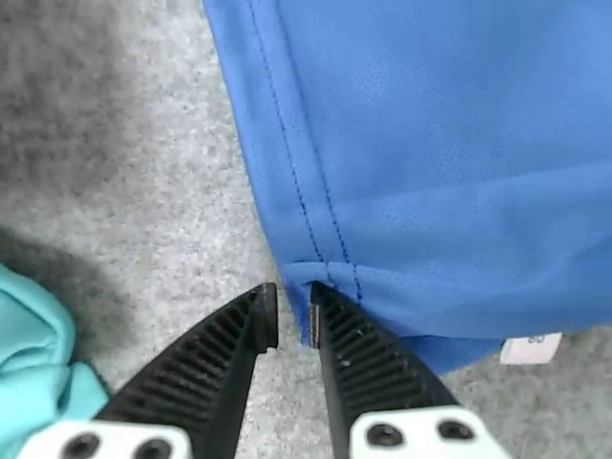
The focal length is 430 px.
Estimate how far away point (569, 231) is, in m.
0.12
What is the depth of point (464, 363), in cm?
12.5
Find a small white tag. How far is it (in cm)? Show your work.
Pixel: (531, 347)
Opposite edges: (500, 354), (558, 347)
Apparent size = √((558 − 500)² + (354 − 347)²) = 58 px
Real size ≈ 1.7 cm
Distance = focal length × real size ÷ apparent size = 430 × 1.7 ÷ 58 = 12.6 cm
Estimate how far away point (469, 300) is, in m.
0.12
